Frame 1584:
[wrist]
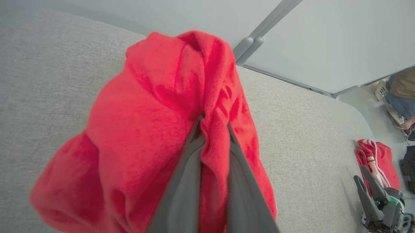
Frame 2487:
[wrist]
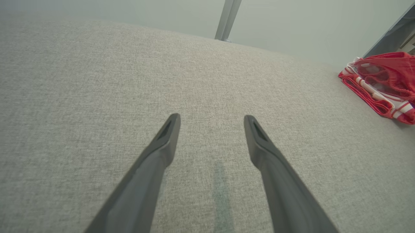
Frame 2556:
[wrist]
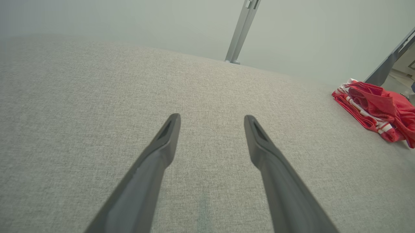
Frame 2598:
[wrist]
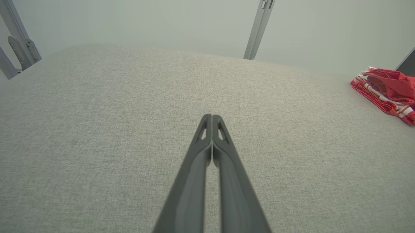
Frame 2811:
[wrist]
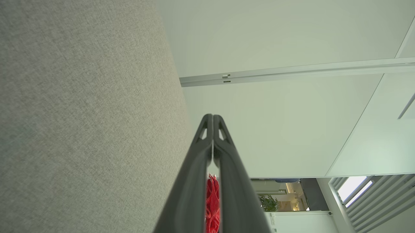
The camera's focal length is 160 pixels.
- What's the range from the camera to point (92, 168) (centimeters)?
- 14 cm
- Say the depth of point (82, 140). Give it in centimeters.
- 13 cm
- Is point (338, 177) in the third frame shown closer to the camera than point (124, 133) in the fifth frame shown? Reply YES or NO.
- NO
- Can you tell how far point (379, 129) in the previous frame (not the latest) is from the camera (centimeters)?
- 28 cm
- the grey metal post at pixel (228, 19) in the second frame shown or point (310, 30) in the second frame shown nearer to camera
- The grey metal post at pixel (228, 19) in the second frame shown
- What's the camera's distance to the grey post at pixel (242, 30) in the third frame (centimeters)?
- 64 cm
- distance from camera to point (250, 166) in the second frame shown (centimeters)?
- 14 cm
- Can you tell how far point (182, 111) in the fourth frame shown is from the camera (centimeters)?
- 23 cm
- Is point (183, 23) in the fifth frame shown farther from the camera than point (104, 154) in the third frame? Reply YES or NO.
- YES
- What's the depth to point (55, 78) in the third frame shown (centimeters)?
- 21 cm
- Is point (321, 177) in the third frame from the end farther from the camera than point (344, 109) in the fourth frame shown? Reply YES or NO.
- NO
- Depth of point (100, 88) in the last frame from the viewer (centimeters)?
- 15 cm
